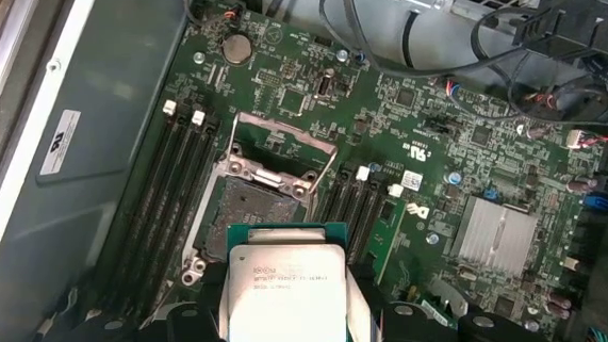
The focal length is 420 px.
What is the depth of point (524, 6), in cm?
28.4
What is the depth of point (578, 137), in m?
0.286
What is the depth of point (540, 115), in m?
0.289
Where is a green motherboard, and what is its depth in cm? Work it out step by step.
Position in the image: (422, 169)
Opposite edges: (145, 144), (565, 293)
Apparent span = √((565 − 145)² + (293 − 144)²) = 446 px
Physical span ≈ 30.6 cm
Depth = focal length × physical span / apparent span = 420 × 30.6 / 446 = 28.8 cm
